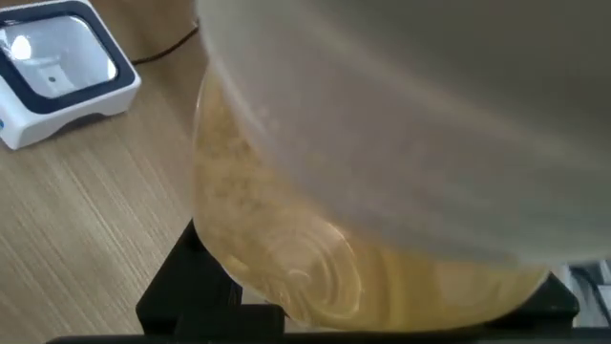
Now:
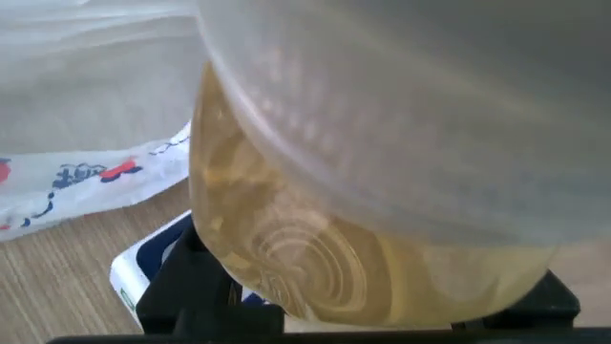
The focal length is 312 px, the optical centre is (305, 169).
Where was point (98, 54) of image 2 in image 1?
out of view
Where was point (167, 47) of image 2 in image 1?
out of view
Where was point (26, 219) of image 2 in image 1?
out of view
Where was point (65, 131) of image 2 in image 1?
out of view
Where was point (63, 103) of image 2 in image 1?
out of view
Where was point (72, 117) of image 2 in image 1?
out of view
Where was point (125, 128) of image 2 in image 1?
out of view
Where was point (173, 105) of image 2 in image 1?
out of view
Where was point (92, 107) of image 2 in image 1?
out of view
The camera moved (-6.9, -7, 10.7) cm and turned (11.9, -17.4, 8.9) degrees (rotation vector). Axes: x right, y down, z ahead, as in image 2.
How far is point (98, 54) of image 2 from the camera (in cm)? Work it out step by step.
Same point in image 1: out of view, so can't triangulate
Estimated depth: about 30.4 cm
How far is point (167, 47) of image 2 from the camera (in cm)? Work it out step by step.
Same point in image 1: out of view, so can't triangulate
Estimated depth: about 34.3 cm
